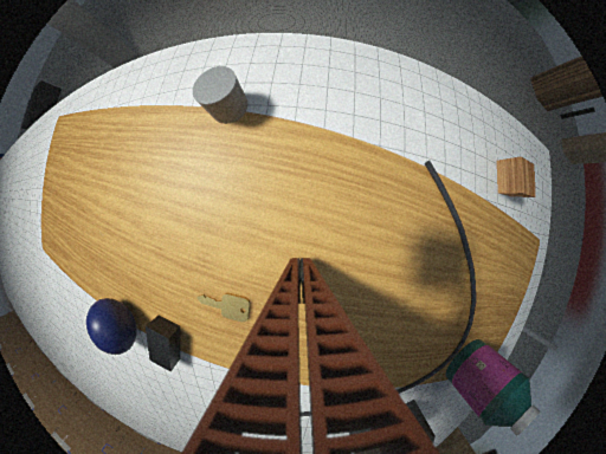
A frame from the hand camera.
sensor-to-ball at (111, 326) distance (inches):
3.6
greater camera distance (the point at (474, 144), the cylinder at (220, 95)):
point at (474, 144)
the point at (169, 216) camera distance (inches):
4.8
the block at (163, 342) observed depth (inches):
4.4
distance camera to the key at (229, 305) (inches):
5.0
the point at (285, 28) or the point at (340, 263) in front:
point at (340, 263)
